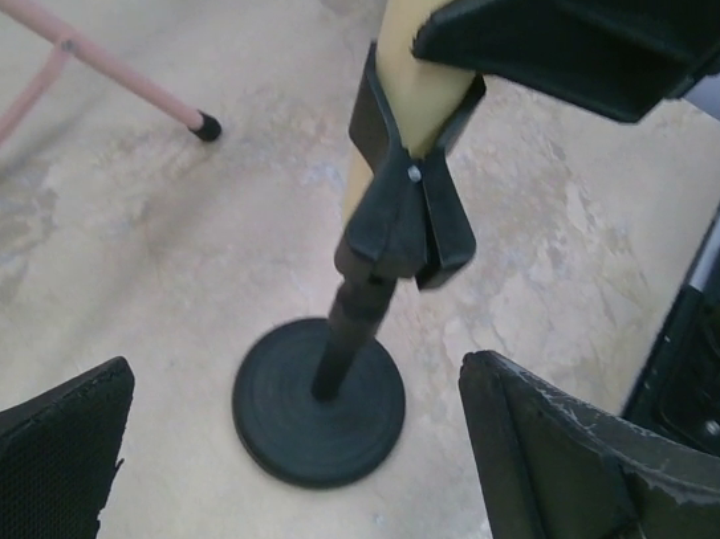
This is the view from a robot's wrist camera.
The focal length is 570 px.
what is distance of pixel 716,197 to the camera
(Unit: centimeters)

53.5 cm.

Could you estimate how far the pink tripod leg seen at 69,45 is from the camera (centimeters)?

30.0 cm.

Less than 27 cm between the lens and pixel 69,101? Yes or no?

No.

